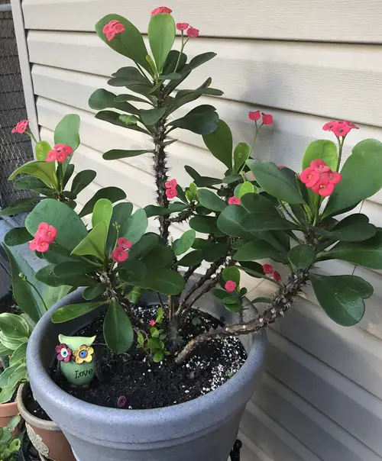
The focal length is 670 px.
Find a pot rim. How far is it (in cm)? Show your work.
Pixel: (137, 414)
Edge pixels: (29, 373), (249, 396)
Apparent size = sqrt((249 - 29)^2 + (396 - 373)^2) = 221 px
True size: about 33.3 cm
Distance from the camera = focal length * true size / apparent size = 670 * 33.3 / 221 = 101.0 cm
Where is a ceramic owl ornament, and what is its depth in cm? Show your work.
Pixel: (76, 359)
Edge pixels: (71, 336), (82, 385)
Apparent size = sqrt((82 - 71)^2 + (385 - 336)^2) = 50 px
True size: about 8.5 cm
Distance from the camera = focal length * true size / apparent size = 670 * 8.5 / 50 = 113.9 cm
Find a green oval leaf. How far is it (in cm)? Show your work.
Pixel: (161, 37)
Edge pixels: (160, 72), (163, 14)
Apparent size = sqrt((163 - 160)^2 + (72 - 14)^2) = 58 px
True size: about 9.0 cm
Distance from the camera = focal length * true size / apparent size = 670 * 9.0 / 58 = 104.0 cm
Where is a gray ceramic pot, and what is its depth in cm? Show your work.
Pixel: (144, 427)
Edge pixels: (31, 386), (237, 423)
Apparent size = sqrt((237 - 31)^2 + (423 - 386)^2) = 209 px
True size: about 31.6 cm
Distance from the camera = focal length * true size / apparent size = 670 * 31.6 / 209 = 101.3 cm
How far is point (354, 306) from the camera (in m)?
0.927
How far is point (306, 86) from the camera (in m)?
1.081
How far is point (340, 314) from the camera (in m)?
0.928
